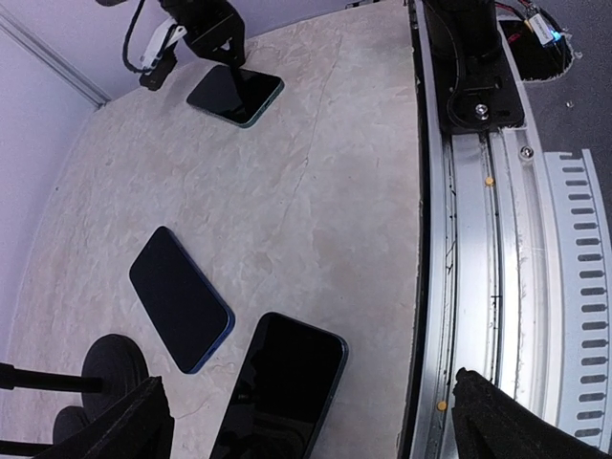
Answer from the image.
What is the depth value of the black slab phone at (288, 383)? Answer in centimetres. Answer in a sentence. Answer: The camera is separated from the black slab phone at (288, 383) by 21.2 centimeters.
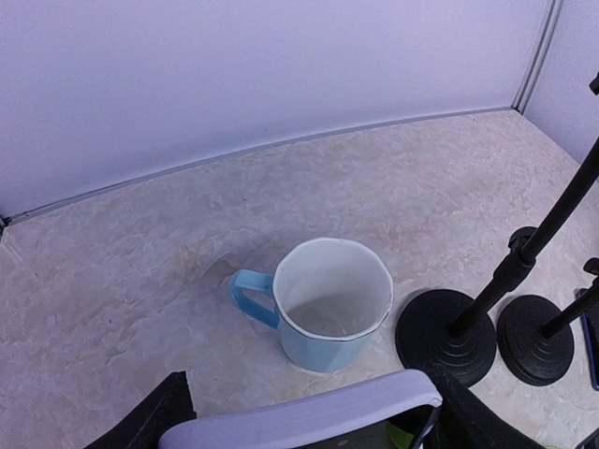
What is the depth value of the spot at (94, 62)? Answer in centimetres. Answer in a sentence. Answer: The camera is separated from the spot at (94, 62) by 32.8 centimeters.
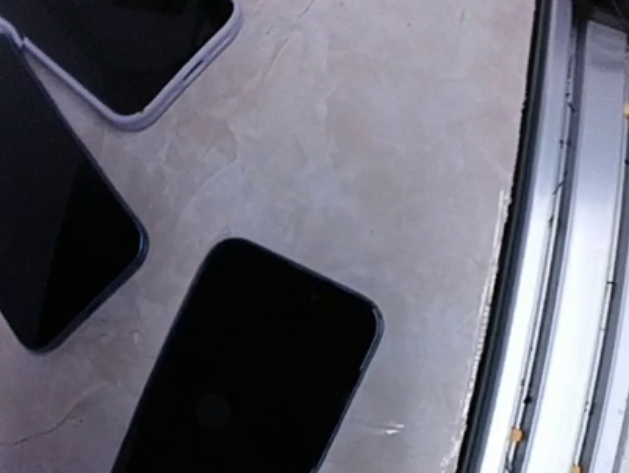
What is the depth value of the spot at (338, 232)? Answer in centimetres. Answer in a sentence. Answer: The camera is separated from the spot at (338, 232) by 21.4 centimeters.
